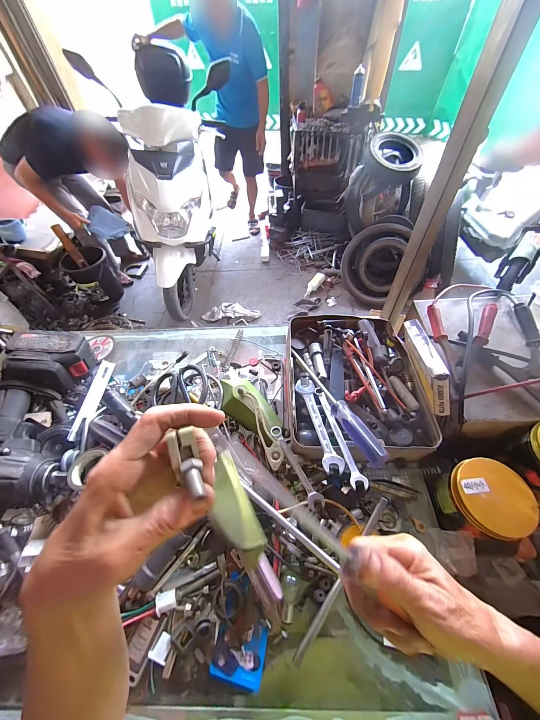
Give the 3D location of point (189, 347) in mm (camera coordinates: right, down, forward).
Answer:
(-163, -25, 533)

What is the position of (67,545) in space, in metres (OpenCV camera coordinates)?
(-0.115, 0.105, 0.149)

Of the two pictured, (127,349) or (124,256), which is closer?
(127,349)

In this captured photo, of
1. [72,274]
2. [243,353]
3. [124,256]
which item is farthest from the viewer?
[124,256]

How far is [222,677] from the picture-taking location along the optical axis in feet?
0.90

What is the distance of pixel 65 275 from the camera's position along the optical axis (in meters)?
2.05

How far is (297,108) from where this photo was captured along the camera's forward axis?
216.2 cm

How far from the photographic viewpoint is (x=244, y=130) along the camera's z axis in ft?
7.33

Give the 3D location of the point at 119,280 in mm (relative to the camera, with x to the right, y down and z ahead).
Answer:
(-1230, -655, 2161)

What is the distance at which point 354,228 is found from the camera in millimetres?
2118

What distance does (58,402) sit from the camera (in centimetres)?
44.7

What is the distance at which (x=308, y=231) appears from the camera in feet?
8.30

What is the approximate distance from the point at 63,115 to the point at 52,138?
14.4 cm

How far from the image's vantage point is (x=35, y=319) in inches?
69.40

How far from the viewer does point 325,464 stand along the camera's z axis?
326 mm

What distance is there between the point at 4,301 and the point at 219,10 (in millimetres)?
2309

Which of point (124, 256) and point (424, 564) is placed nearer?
point (424, 564)

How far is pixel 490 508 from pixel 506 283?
2.38 metres

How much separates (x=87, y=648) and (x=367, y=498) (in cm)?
31.7

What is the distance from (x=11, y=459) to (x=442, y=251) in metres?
2.41

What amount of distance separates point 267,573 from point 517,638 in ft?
0.70

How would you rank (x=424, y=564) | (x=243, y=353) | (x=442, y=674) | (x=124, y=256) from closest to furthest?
(x=424, y=564), (x=442, y=674), (x=243, y=353), (x=124, y=256)

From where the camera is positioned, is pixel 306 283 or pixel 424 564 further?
pixel 306 283
